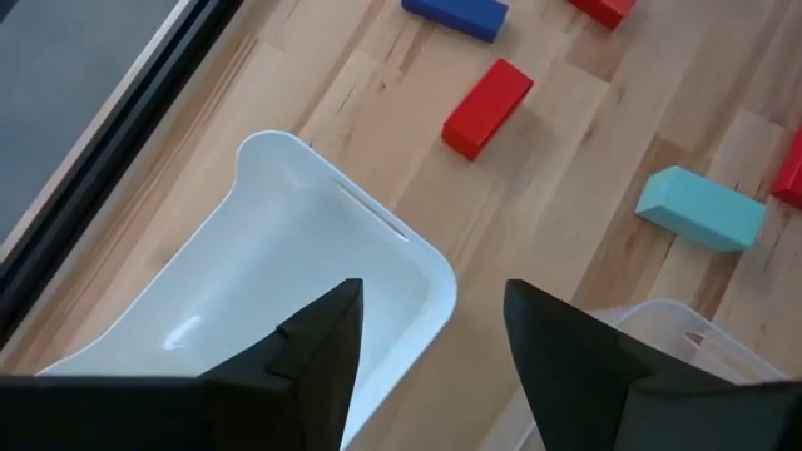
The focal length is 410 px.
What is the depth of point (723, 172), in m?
0.286
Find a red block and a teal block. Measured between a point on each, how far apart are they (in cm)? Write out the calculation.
Red block: pixel (494, 98), depth ≈ 26.6 cm
Teal block: pixel (711, 214), depth ≈ 25.3 cm
Difference across the image ≈ 15.5 cm
Depth difference = 26.6 - 25.3 = 1.3 cm
Total distance = √(difference across the image² + depth difference²) = √(15.5² + 1.3²) = 15.6 cm
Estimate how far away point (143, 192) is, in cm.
29.0
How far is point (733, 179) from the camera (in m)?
0.285
